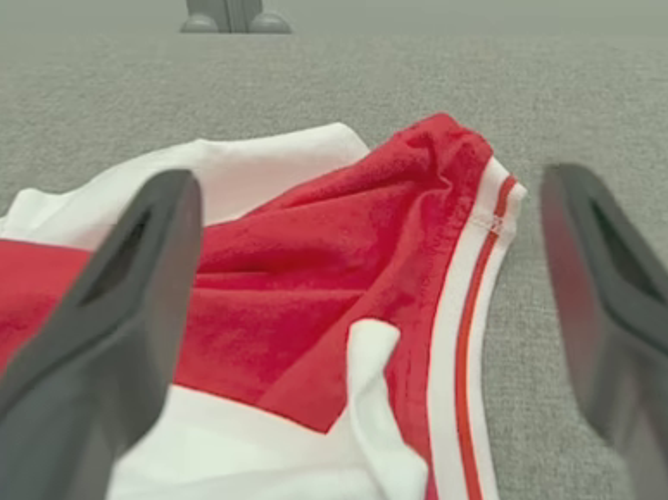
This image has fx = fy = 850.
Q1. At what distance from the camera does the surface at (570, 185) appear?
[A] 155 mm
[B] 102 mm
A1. [B] 102 mm

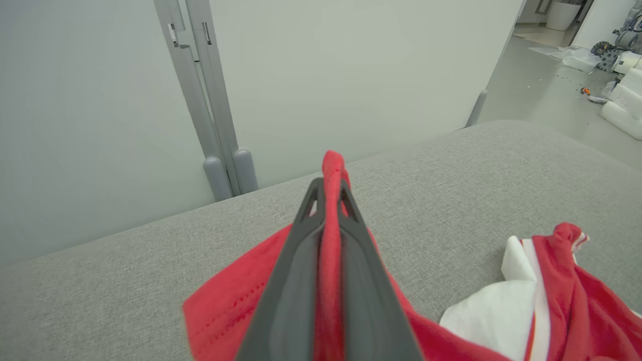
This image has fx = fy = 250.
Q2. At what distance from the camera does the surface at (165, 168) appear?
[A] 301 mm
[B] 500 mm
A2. [B] 500 mm

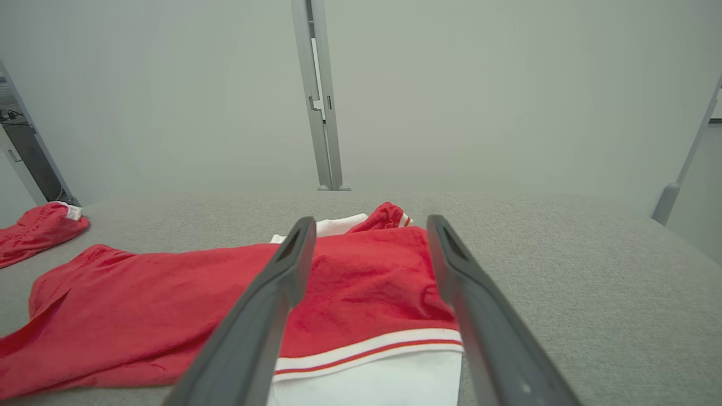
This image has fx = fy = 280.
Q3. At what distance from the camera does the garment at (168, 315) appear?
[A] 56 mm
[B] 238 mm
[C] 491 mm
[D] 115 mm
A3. [B] 238 mm

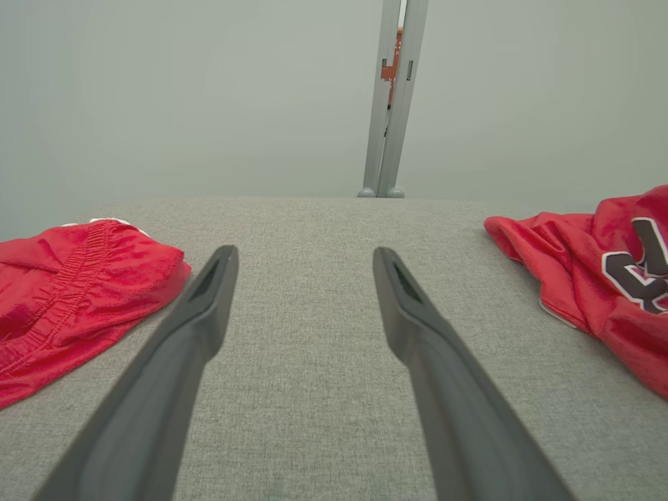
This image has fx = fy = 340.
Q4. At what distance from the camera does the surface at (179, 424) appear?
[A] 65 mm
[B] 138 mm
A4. [A] 65 mm

